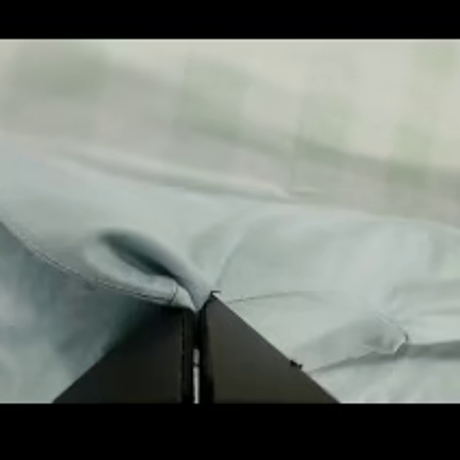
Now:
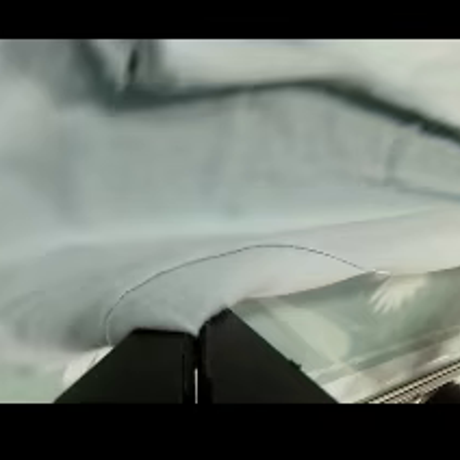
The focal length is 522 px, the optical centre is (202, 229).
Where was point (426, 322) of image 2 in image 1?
out of view
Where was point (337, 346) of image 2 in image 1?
out of view
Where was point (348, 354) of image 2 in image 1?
out of view
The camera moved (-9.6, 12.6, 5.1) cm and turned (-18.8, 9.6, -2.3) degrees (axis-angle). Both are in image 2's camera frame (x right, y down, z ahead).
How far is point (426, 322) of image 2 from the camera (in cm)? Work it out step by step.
Match in image 1: out of view, so can't triangulate
Depth by eye ≈ 59.2 cm
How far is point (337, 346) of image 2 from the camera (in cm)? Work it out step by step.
Match in image 1: out of view, so can't triangulate
Depth by eye ≈ 48.9 cm
